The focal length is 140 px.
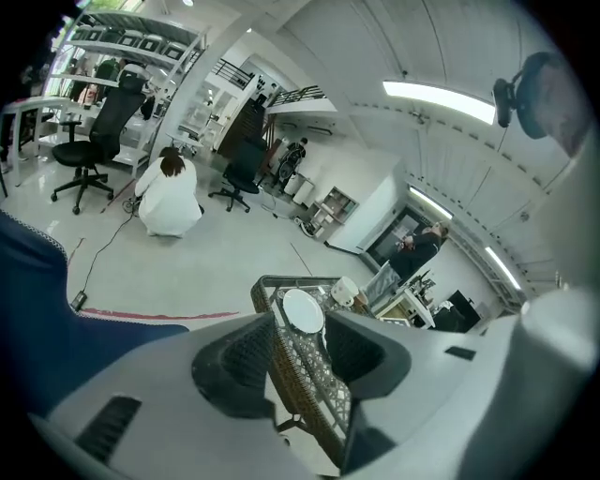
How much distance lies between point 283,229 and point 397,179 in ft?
10.211

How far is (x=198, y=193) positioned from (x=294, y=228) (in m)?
2.002

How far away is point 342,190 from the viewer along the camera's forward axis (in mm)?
3450

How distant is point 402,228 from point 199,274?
554.7cm

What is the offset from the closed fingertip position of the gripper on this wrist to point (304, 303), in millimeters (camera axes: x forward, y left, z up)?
(343, -16, -158)

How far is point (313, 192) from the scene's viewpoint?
408.1 cm

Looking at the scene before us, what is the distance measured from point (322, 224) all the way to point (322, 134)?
3.541 meters

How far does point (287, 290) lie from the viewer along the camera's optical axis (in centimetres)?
49.3

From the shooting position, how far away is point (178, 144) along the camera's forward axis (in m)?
1.821

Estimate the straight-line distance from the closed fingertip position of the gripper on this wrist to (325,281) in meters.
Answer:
0.603

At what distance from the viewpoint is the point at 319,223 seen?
3394 mm

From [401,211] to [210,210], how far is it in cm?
555.9

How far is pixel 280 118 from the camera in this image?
204.55 inches

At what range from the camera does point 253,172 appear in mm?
2164

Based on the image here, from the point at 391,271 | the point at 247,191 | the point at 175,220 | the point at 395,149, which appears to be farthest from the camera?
the point at 395,149

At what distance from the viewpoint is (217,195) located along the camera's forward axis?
6.915ft

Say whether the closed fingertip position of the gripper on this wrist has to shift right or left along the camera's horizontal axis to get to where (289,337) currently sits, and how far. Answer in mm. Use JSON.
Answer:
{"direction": "left", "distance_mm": 29}

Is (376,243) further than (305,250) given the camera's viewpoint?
Yes

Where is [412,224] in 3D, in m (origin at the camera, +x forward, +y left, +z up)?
(4.009, -3.958, 0.561)

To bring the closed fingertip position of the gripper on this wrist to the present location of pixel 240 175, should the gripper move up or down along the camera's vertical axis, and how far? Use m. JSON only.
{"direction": "up", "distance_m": 1.088}

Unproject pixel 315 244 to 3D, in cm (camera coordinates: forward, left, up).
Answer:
(313.7, -41.3, -7.5)

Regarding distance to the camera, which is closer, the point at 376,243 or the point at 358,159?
the point at 358,159

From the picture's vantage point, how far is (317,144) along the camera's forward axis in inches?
171.23

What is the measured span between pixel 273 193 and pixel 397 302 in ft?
10.350

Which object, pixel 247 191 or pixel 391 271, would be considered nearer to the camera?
pixel 391 271

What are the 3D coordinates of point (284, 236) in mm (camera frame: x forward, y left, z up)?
(2484, 222, 74)

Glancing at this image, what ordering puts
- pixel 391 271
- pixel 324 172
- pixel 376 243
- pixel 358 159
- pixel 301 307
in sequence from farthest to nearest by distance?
pixel 376 243 > pixel 324 172 > pixel 358 159 > pixel 391 271 > pixel 301 307
